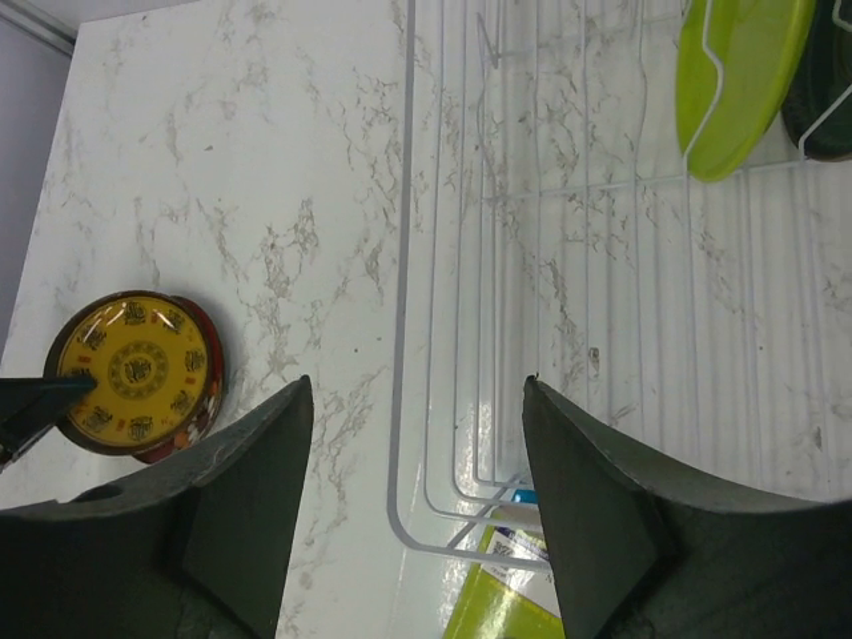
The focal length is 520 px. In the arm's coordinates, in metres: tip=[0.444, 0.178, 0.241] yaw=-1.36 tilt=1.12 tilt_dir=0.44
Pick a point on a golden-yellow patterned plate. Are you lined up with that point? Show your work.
Golden-yellow patterned plate: at (140, 340)
Going straight down, the gripper lands at: (560, 410)
Gap right in the picture ≈ -0.379 m
Gap up in the picture ≈ 0.073 m
Picture right, in the arm's axes = (cos(yaw), sin(yaw)) = (cos(-1.36), sin(-1.36)) = (0.209, -0.978)
Picture up, in the arm's axes = (-sin(yaw), cos(yaw)) = (0.978, 0.209)
Move = gap right × picture right + gap up × picture up = -0.379 × (0.209, -0.978) + 0.073 × (0.978, 0.209) = (-0.008, 0.386) m
Goal = tip + move = (0.444, 0.178) + (-0.008, 0.386) = (0.436, 0.564) m
Distance to move = √((-0.008)² + 0.386²) = 0.386 m
Lined up (within 0.02 m)? 0.386 ≥ 0.02, so no
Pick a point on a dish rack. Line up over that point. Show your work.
Dish rack: at (682, 305)
Going straight down, the gripper lands at: (560, 410)
Gap right in the picture ≈ 0.080 m
Gap up in the picture ≈ 0.063 m
Picture right, in the arm's axes = (cos(yaw), sin(yaw)) = (cos(-1.36), sin(-1.36)) = (0.209, -0.978)
Picture up, in the arm's axes = (-sin(yaw), cos(yaw)) = (0.978, 0.209)
Move = gap right × picture right + gap up × picture up = 0.080 × (0.209, -0.978) + 0.063 × (0.978, 0.209) = (0.078, -0.065) m
Goal = tip + move = (0.444, 0.178) + (0.078, -0.065) = (0.522, 0.113) m
Distance to move = √(0.078² + (-0.065)²) = 0.102 m
Lined up before moving (within 0.02 m)? 0.102 ≥ 0.02, so no
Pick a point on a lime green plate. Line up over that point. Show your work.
Lime green plate: at (759, 36)
Going straight down, the gripper lands at: (560, 410)
Gap right in the picture ≈ 0.118 m
Gap up in the picture ≈ 0.158 m
Picture right, in the arm's axes = (cos(yaw), sin(yaw)) = (cos(-1.36), sin(-1.36)) = (0.209, -0.978)
Picture up, in the arm's axes = (-sin(yaw), cos(yaw)) = (0.978, 0.209)
Move = gap right × picture right + gap up × picture up = 0.118 × (0.209, -0.978) + 0.158 × (0.978, 0.209) = (0.179, -0.082) m
Goal = tip + move = (0.444, 0.178) + (0.179, -0.082) = (0.623, 0.096) m
Distance to move = √(0.179² + (-0.082)²) = 0.197 m
Lined up before moving (within 0.02 m)? 0.197 ≥ 0.02, so no
